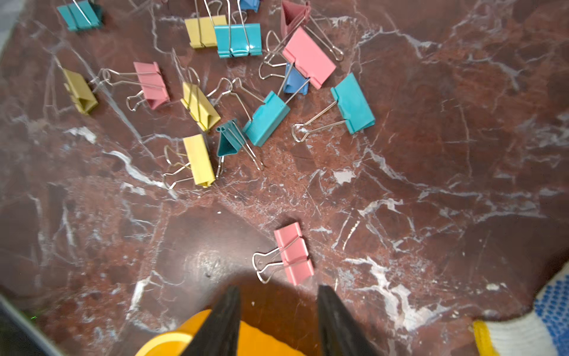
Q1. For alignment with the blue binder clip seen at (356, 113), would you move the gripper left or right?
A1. Looks like right.

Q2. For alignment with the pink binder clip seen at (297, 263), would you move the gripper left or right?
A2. Looks like right.

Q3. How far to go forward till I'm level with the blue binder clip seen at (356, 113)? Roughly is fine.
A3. 6 inches from the fingertips.

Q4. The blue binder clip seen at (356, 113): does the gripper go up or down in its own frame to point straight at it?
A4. Move the gripper up.

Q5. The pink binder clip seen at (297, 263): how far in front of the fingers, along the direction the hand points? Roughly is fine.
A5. Roughly 3 inches ahead of the tips.

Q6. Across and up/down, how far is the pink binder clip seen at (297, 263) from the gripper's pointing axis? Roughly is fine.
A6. Move 1 inch right and 3 inches down.

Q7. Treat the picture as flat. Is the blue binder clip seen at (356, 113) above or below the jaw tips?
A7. The blue binder clip seen at (356, 113) appears above the jaw tips in the picture.

